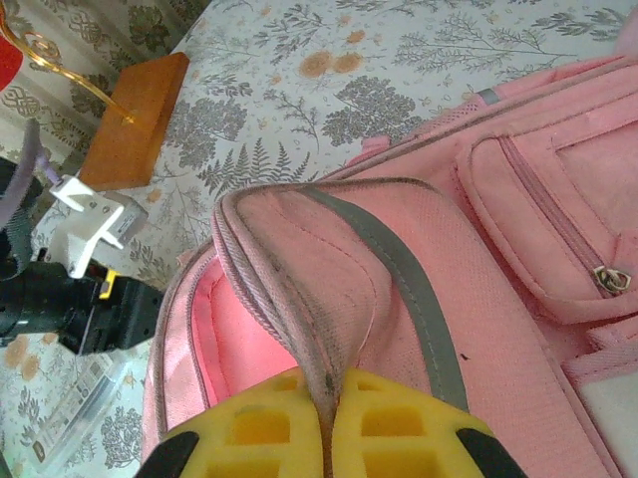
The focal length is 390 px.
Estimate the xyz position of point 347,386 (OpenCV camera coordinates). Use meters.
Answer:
(0.005, 0.030, 0.079)

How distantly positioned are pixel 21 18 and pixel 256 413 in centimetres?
66.6

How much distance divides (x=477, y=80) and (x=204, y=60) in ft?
1.247

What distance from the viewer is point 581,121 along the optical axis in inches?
9.03

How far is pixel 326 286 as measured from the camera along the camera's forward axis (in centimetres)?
10.1

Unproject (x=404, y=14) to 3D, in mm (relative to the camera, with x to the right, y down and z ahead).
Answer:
(92, -251, 431)

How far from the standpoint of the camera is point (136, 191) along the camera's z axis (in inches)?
19.41

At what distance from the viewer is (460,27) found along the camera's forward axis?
39.4 centimetres

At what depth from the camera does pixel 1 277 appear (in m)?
0.252

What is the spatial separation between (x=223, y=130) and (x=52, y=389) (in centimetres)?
34.6

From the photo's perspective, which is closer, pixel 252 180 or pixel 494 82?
pixel 494 82

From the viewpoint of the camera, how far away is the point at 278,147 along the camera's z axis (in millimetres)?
426

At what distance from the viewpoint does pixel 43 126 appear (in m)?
0.575

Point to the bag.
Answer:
(478, 249)

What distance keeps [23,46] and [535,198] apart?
518 mm

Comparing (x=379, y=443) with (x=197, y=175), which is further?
(x=197, y=175)

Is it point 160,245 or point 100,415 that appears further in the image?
point 160,245

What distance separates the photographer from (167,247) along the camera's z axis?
0.432 metres
